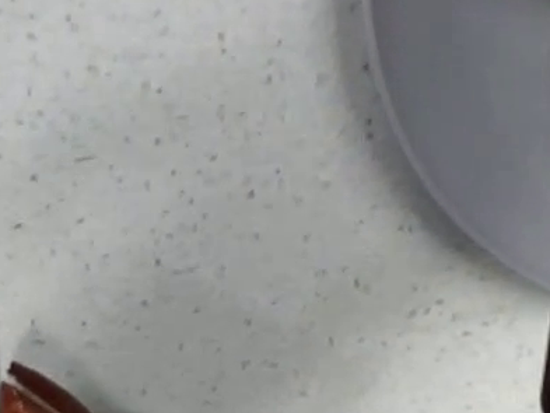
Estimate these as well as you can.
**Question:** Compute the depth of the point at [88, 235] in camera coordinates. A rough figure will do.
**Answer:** 12 inches

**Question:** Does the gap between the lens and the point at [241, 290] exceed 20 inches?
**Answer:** no

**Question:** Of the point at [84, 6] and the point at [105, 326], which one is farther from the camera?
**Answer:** the point at [105, 326]

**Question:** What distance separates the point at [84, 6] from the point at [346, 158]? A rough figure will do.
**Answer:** 4 inches

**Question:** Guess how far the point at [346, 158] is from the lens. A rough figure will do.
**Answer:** 13 inches

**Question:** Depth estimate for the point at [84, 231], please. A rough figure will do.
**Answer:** 12 inches

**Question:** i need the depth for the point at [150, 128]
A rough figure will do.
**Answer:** 12 inches

